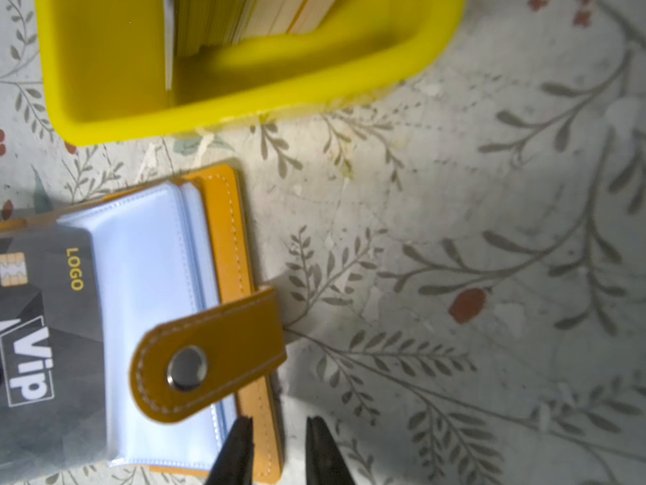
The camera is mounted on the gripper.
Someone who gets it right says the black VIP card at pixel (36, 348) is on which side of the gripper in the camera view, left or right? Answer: Left
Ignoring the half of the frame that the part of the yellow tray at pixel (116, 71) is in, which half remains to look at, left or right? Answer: Right
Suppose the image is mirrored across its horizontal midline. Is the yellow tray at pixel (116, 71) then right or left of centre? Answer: Left
